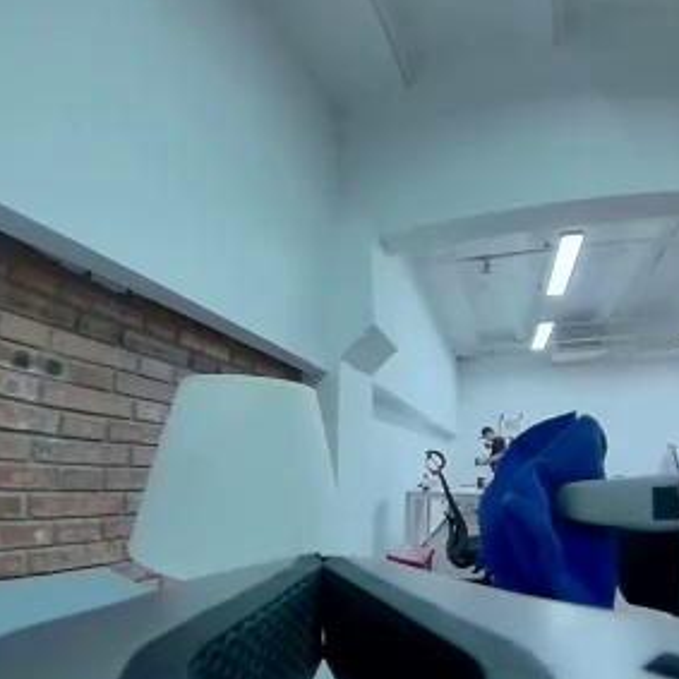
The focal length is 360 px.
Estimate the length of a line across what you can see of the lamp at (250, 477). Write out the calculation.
Actual size ≈ 16.4 cm
Edge pixels: (149, 477), (332, 477)
Size in the image = 332 - 149 = 183 px
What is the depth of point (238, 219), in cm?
112.5
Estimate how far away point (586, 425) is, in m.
0.213
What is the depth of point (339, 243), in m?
1.751
